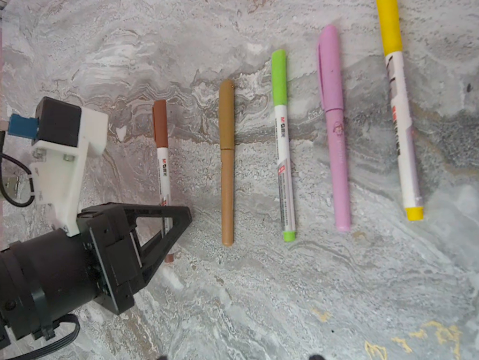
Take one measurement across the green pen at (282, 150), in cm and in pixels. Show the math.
Physical size ≈ 14.2 cm
Edges: (277, 50), (288, 242)
Apparent size = √((288 - 277)² + (242 - 50)²) = 192 px
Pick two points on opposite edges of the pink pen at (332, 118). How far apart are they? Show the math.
Physical size ≈ 13.7 cm
Edges: (326, 26), (340, 230)
Apparent size = √((340 - 326)² + (230 - 26)²) = 204 px
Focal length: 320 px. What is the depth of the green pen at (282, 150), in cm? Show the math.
Distance = focal length · physical size / apparent size = 320 · 14.2 / 192 = 23.7 cm
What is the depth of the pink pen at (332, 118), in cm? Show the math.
Distance = focal length · physical size / apparent size = 320 · 13.7 / 204 = 21.5 cm
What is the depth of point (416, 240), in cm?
20.1
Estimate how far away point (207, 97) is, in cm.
30.7
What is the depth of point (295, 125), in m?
0.252
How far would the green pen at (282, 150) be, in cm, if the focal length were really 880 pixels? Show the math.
Distance = focal length · physical size / apparent size = 880 · 14.2 / 192 = 65.1 cm
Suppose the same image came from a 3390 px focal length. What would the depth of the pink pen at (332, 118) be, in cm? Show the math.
Distance = focal length · physical size / apparent size = 3390 · 13.7 / 204 = 227.7 cm
